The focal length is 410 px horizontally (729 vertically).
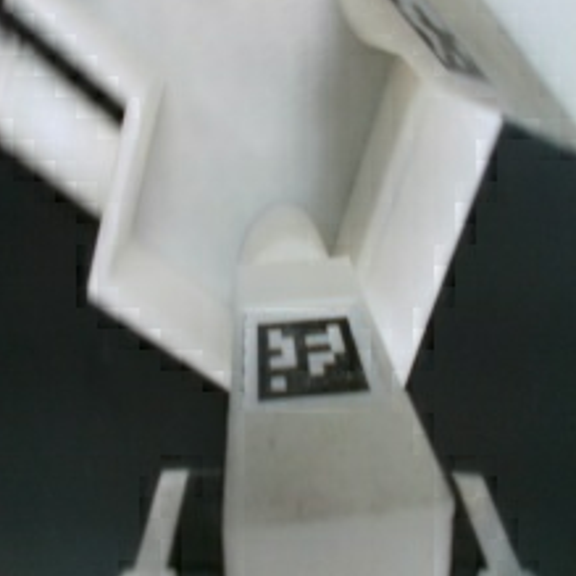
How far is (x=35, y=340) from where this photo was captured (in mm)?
145

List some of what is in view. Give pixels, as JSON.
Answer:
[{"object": "square chair leg", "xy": [309, 445]}]

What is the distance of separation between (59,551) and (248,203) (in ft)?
0.350

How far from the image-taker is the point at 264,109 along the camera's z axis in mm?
134

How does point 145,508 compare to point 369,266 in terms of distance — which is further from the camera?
point 145,508

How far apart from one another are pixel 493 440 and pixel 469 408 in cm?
1.4

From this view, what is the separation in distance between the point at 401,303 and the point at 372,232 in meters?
0.015

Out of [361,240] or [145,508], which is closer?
[361,240]

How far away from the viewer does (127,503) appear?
0.525 ft

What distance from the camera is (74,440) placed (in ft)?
0.503

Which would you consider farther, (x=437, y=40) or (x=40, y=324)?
(x=40, y=324)

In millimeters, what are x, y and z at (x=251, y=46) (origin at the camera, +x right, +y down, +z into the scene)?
(-12, -43, 130)

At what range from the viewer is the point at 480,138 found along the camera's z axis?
114 millimetres

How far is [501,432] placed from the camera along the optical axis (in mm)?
168

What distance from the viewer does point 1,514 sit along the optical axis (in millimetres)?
157

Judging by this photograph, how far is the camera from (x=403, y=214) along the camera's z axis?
118mm

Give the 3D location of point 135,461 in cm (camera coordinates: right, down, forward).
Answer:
(-5.7, 3.7, 15.7)

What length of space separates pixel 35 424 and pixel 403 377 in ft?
0.424
